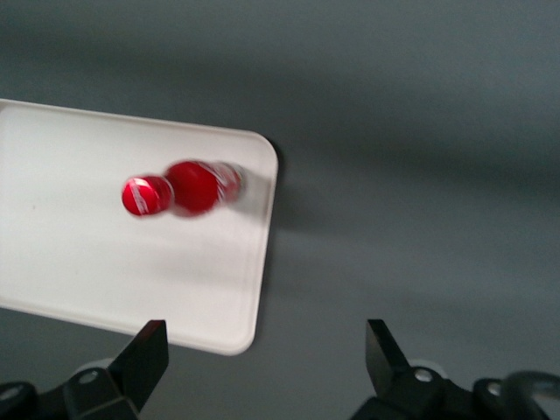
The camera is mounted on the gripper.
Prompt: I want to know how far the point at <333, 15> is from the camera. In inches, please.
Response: I'd say 14.4 in.

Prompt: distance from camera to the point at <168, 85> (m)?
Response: 0.391 m or so.

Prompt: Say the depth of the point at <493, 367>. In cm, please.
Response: The camera is 38.7 cm from the point at <493, 367>.

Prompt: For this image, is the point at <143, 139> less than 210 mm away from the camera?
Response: no

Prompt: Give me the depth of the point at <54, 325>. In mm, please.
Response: It's 440 mm away.

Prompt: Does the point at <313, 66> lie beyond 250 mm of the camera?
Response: yes

